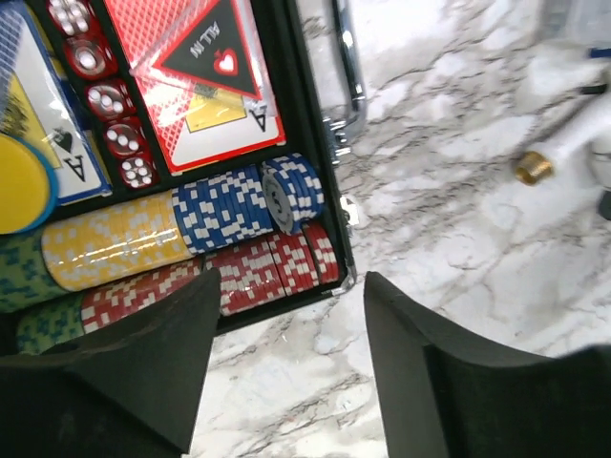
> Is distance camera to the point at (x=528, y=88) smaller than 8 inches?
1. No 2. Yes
1.
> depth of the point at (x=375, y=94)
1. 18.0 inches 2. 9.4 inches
2.
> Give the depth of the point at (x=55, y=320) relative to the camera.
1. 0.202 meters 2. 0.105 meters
1.
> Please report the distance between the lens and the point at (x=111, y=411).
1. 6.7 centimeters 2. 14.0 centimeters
1.
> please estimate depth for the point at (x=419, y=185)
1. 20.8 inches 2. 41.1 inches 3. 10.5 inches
3.
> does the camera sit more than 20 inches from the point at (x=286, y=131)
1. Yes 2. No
2.
